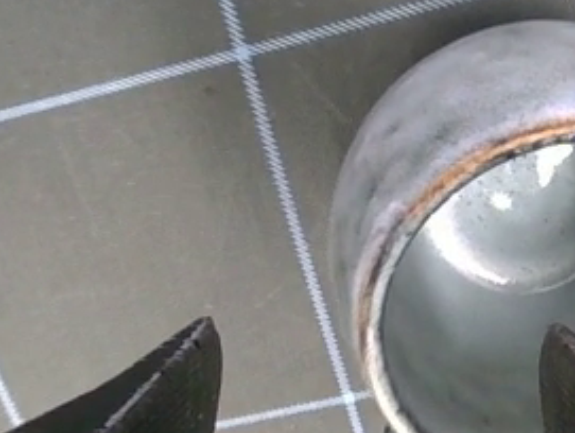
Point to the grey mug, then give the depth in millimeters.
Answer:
(561,272), 230 millimeters

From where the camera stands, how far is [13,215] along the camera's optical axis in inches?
9.69

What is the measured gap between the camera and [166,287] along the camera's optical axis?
0.815 feet

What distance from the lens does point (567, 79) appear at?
142mm

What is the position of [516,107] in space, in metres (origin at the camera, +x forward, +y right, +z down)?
(0.138, 0.039, -0.019)

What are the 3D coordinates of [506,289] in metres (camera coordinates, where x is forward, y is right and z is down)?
(0.234, 0.063, 0.021)

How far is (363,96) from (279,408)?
10.1 centimetres

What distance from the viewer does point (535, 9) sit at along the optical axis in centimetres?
20.8

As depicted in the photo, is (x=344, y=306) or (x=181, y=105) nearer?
(x=344, y=306)

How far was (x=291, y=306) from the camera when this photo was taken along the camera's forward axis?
24.5cm

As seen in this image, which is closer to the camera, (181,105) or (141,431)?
(141,431)

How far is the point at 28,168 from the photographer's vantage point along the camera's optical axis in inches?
9.47

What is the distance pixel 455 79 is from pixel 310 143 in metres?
0.07

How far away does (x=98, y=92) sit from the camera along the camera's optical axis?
0.756ft

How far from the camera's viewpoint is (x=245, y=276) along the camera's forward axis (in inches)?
9.60

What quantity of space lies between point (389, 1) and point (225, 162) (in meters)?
0.06

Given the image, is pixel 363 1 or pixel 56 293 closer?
pixel 363 1

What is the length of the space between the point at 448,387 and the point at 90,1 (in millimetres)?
133
